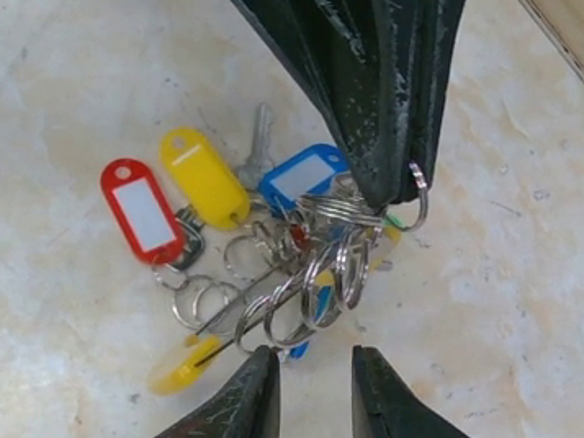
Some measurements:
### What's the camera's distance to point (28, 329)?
9.7 inches

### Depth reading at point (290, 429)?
10.4 inches

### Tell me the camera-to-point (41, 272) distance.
10.1 inches

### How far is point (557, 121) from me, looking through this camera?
14.1 inches

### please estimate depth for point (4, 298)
9.8 inches

